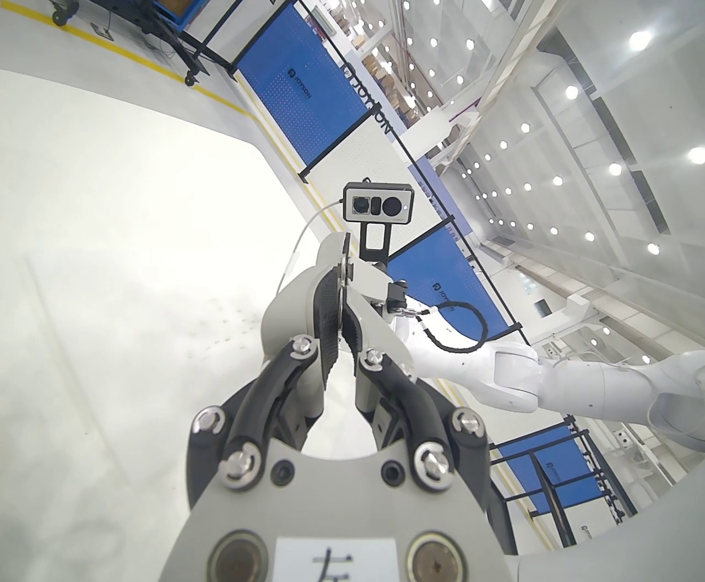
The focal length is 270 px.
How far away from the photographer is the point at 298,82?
9.188 feet

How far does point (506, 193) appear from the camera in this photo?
6.921m

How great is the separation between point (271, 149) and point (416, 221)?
182.0 centimetres

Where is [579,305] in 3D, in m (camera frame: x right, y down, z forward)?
(5.508, 0.295, 5.877)

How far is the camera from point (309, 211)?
9.381 feet

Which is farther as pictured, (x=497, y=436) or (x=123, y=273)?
(x=497, y=436)

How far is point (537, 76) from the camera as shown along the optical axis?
4815 millimetres

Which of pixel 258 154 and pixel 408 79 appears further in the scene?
pixel 408 79

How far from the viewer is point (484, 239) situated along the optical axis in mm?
7476

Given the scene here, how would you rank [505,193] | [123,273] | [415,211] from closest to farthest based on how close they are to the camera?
[123,273] < [415,211] < [505,193]

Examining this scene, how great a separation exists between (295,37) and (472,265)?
316.9 cm

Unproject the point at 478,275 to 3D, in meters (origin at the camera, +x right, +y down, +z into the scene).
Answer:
(1.607, -0.202, 3.079)

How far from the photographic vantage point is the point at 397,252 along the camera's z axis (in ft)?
10.468

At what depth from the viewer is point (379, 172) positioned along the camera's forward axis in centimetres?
293.4

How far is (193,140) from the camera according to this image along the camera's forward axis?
45.6cm

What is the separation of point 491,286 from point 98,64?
3805mm

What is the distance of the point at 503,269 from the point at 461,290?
4.468 meters
